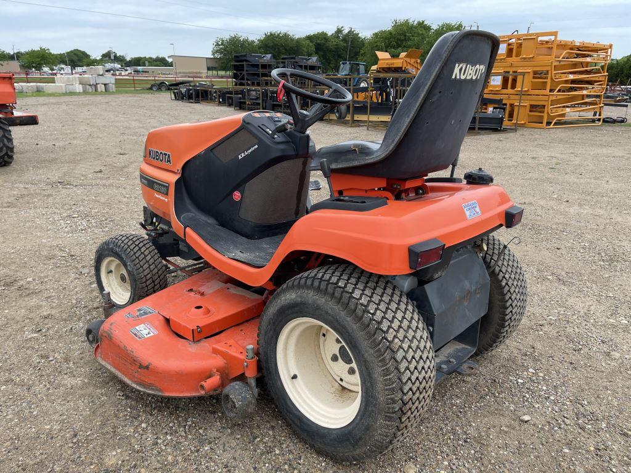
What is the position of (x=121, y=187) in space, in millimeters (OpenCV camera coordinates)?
(-2817, -710, 7012)

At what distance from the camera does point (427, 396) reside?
1.91 m

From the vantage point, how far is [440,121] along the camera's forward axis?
2027 mm

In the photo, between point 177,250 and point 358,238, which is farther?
point 177,250

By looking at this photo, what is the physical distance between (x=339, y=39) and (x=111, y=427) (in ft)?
238

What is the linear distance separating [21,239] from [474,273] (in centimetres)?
443

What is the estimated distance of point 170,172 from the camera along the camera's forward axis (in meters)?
3.17

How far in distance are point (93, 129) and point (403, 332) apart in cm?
1322

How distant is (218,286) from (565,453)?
77.3 inches

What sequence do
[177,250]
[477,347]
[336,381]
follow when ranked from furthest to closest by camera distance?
[177,250]
[477,347]
[336,381]

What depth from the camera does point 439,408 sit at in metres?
2.47

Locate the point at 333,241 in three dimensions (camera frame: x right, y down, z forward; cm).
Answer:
(7, 2, 197)

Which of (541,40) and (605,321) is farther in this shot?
(541,40)

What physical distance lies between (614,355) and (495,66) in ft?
45.0

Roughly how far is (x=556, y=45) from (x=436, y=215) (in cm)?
1424

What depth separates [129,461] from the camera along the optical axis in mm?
2104

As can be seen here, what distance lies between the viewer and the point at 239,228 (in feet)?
9.51

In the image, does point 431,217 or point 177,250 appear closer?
point 431,217

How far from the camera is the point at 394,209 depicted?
1.98 m

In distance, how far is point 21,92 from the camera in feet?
94.0

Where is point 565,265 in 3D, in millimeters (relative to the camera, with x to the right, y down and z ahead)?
(2251, 257, 4348)

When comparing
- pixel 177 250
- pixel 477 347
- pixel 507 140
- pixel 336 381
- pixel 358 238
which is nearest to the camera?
pixel 358 238

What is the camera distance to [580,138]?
12.2 metres
